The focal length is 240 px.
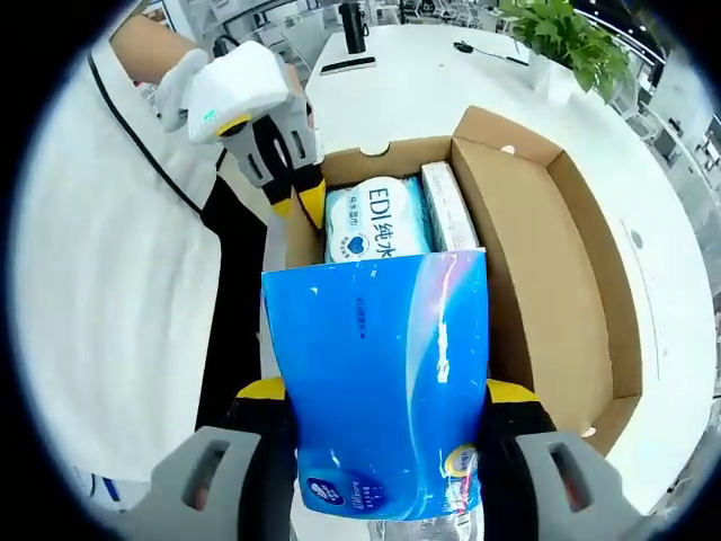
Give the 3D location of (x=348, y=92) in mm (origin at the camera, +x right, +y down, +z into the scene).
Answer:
(-68, -410, 415)

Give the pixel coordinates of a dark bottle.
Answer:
(352, 25)

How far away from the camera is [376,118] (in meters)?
0.359

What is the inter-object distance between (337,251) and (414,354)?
139 mm

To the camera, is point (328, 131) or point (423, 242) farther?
point (328, 131)

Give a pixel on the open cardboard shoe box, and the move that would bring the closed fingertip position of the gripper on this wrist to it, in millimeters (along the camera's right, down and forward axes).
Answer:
(552,259), offset (139, -69, 38)

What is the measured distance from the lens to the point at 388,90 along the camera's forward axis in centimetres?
40.3

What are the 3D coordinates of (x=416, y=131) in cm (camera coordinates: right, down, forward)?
(6.1, -23.7, 33.5)

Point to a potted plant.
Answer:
(563,34)

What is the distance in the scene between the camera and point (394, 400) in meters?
0.075

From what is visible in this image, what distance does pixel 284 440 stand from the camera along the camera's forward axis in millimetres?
66

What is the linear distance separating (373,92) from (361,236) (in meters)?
0.415

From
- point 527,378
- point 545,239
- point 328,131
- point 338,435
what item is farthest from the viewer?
point 328,131

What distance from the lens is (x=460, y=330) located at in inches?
3.08

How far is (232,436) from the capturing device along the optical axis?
2.13 inches

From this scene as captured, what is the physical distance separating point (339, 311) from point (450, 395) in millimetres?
50

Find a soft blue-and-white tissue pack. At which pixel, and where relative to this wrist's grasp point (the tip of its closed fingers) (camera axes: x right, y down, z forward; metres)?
[377,372], offset (-0.012, -0.022, -0.051)

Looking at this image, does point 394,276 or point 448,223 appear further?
point 448,223

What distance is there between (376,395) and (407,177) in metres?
0.216

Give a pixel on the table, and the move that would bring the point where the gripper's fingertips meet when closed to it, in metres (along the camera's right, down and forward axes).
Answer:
[417, 85], offset (0.076, -0.489, 0.280)

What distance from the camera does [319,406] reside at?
7.8 cm

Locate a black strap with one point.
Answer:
(138, 141)

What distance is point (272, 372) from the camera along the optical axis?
22.7cm
